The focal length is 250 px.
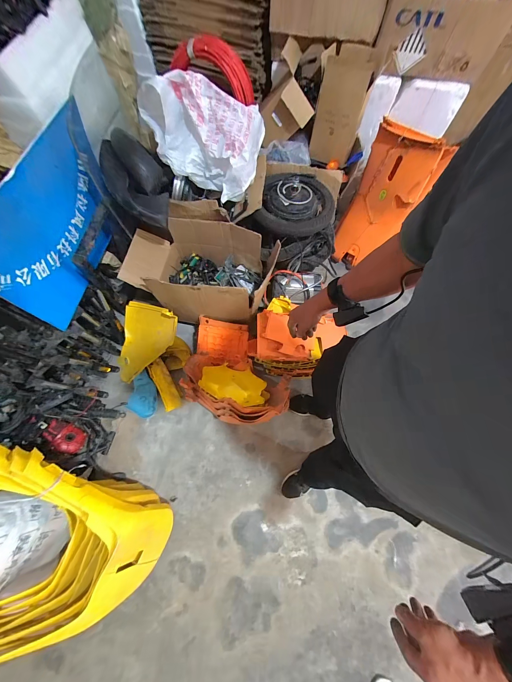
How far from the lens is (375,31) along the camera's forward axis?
0.92 metres

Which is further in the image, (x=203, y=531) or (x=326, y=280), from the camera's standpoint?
(x=326, y=280)

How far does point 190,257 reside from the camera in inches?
47.70

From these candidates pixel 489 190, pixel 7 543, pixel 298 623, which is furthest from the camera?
pixel 298 623

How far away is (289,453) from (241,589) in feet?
1.84

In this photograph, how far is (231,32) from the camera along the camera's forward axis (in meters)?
1.00

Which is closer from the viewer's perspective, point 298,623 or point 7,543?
point 7,543

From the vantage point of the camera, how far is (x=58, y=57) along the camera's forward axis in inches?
31.02

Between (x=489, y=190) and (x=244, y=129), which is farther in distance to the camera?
(x=244, y=129)

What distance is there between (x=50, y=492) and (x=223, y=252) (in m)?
1.08

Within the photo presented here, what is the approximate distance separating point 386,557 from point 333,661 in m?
0.41

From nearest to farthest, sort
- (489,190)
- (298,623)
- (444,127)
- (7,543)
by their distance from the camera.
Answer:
(489,190) → (7,543) → (298,623) → (444,127)

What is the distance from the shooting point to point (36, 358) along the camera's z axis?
38.04 inches

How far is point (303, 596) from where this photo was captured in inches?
39.76

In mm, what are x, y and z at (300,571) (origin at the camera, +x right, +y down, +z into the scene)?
(185, 966, 1033)

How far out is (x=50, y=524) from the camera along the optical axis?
0.88m

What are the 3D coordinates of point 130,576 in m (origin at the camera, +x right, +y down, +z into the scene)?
(-0.442, 0.829, 0.869)

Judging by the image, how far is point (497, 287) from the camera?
217mm

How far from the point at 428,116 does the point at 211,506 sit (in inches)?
77.94

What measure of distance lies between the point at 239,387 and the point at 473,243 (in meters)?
0.99

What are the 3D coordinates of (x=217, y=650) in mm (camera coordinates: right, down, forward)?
(-147, 1198, 956)

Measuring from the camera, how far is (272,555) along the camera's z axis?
105.3 cm

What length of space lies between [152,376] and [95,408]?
290 mm
